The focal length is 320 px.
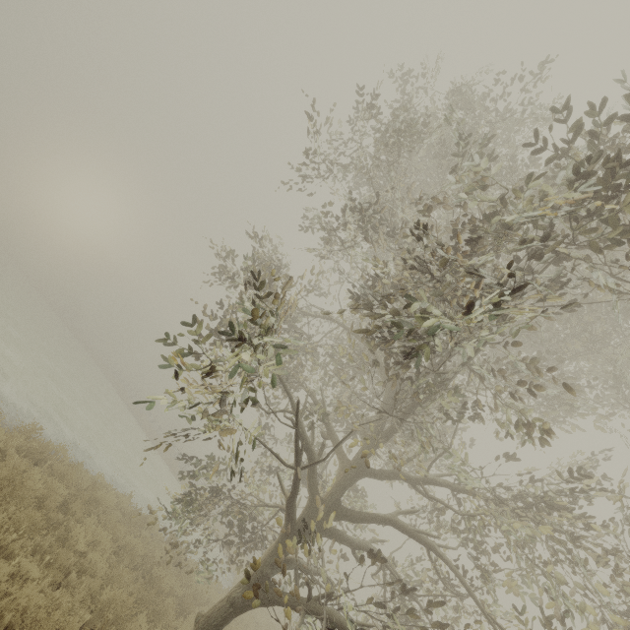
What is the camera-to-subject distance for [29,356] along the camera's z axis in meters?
19.4

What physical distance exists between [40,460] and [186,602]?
18.9 feet

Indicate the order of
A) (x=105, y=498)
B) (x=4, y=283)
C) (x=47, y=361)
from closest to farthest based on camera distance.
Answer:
(x=105, y=498)
(x=47, y=361)
(x=4, y=283)

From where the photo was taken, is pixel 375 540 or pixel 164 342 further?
pixel 375 540

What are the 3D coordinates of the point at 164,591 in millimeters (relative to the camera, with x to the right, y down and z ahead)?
(-3880, 7136, 8141)

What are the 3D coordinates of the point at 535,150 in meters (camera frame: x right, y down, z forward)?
(2.76, -2.06, 3.94)

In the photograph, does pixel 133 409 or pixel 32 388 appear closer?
pixel 32 388

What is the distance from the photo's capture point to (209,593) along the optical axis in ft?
37.2

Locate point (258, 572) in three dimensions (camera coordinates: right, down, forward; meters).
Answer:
(-1.09, 4.96, 6.07)

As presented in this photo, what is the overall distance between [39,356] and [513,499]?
2791 centimetres

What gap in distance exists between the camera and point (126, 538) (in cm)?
855

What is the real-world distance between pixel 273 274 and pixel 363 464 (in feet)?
20.2

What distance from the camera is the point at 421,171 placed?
10102 millimetres

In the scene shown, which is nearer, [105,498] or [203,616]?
[203,616]

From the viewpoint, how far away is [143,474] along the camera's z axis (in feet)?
66.0

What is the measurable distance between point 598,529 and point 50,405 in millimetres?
19734

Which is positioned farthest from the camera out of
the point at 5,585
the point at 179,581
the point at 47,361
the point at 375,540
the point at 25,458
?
the point at 47,361

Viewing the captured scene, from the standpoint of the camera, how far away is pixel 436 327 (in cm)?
244
